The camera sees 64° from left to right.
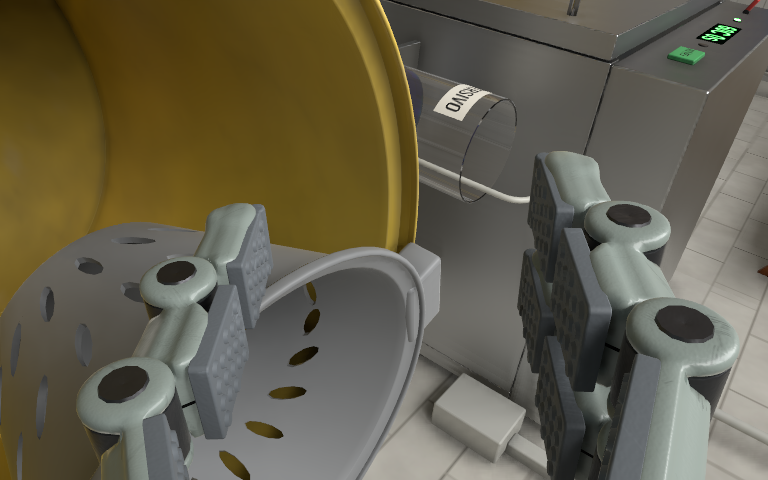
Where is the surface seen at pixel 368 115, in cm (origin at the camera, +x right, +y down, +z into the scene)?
(-0.7, -5.8, 28.7)

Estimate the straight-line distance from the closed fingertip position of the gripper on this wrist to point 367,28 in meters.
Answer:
0.130

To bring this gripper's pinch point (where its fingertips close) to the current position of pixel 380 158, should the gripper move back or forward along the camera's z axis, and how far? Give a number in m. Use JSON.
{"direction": "forward", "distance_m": 0.161}

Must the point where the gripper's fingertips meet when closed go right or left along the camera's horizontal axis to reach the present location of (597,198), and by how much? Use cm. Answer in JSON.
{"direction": "right", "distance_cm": 3.9}

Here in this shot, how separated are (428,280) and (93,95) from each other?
11.20 inches

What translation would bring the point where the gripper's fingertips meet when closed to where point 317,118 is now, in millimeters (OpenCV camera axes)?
(-37, -65, 169)

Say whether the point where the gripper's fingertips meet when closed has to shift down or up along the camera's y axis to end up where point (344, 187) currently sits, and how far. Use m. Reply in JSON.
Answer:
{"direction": "up", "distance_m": 0.032}

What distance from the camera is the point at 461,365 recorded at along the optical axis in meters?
1.056

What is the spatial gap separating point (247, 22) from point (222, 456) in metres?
0.267

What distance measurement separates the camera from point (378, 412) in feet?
1.215

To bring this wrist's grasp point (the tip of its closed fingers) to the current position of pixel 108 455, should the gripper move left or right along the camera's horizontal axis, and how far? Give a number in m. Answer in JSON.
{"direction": "left", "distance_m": 0.045}

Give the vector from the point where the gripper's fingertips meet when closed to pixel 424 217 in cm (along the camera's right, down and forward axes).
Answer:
(6.1, -3.8, 82.7)

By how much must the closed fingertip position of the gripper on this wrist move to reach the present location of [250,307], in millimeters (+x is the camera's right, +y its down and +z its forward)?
(-32, 12, -12)

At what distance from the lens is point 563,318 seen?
10.6 centimetres

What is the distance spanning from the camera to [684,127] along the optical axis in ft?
2.252

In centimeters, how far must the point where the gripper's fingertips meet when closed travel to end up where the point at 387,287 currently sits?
16.8

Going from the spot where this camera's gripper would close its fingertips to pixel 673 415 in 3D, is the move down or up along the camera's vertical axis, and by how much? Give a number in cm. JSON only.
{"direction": "down", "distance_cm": 1.9}

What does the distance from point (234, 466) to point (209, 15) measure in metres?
0.269

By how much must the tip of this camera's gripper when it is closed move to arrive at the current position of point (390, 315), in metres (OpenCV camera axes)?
(0.001, 0.039, 0.191)

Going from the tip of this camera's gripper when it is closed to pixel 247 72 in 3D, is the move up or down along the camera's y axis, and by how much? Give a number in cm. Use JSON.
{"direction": "up", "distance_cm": 9.0}
